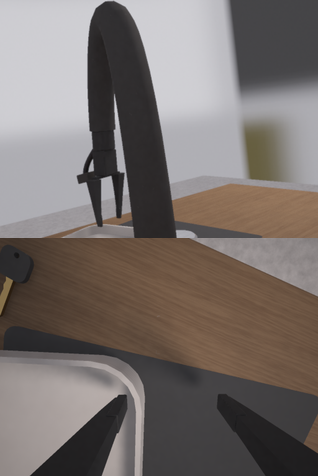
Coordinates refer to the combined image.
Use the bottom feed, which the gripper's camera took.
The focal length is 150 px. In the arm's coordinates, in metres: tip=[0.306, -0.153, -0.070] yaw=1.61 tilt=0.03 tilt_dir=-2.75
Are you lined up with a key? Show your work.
Key: at (13, 272)
Spot straight below the gripper: (170, 389)
Gap right in the image: about -0.117 m
Gap up in the image: about 0.096 m
Image right, in the arm's axes = (cos(yaw), sin(yaw)) = (cos(1.61), sin(1.61)) = (-0.039, 0.999)
Image up, in the arm's axes = (-sin(yaw), cos(yaw)) = (-0.999, -0.039)
Move = gap right * image right + gap up * image up = -0.117 * (-0.039, 0.999) + 0.096 * (-0.999, -0.039) = (-0.091, -0.121) m
Target = tip + move = (0.306, -0.153) + (-0.091, -0.121) = (0.215, -0.274) m
Length of the move = sqrt((-0.091)^2 + (-0.121)^2) = 0.151 m
Lined up (within 0.02 m)? 0.151 >= 0.02, so no
